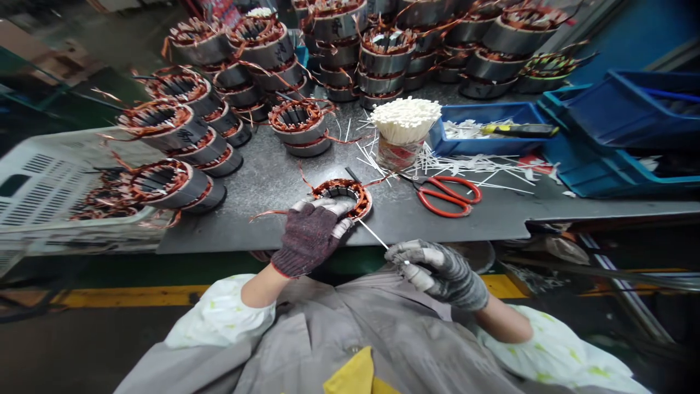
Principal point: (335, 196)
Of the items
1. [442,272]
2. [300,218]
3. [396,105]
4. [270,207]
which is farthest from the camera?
[270,207]

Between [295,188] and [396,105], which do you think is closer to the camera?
[396,105]

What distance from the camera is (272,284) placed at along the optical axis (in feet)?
0.78

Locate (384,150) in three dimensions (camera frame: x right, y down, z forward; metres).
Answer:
(0.098, -0.123, 0.347)

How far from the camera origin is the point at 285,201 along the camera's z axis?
1.265 feet

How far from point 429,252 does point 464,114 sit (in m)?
0.46

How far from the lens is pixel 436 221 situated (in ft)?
1.09

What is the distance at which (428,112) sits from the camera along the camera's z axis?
0.27m

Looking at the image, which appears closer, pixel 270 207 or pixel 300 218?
pixel 300 218

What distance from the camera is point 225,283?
283 millimetres

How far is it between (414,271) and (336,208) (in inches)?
5.62

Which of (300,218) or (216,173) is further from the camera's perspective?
(216,173)

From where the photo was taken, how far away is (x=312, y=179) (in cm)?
41.1

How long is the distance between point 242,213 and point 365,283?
0.37 meters

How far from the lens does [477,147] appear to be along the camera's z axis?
369mm

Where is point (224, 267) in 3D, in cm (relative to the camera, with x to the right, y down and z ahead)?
(-80.8, 68.3, 127.1)

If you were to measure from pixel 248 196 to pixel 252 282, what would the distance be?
24.0cm

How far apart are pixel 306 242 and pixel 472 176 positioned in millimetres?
389

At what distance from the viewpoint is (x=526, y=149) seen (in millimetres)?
370

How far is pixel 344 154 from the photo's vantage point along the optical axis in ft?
1.42

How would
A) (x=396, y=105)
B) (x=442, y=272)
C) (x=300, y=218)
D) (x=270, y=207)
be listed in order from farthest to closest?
1. (x=270, y=207)
2. (x=396, y=105)
3. (x=300, y=218)
4. (x=442, y=272)

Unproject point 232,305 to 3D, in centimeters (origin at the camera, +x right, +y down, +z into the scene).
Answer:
(-13.9, 19.6, 23.6)

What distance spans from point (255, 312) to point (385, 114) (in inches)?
17.10
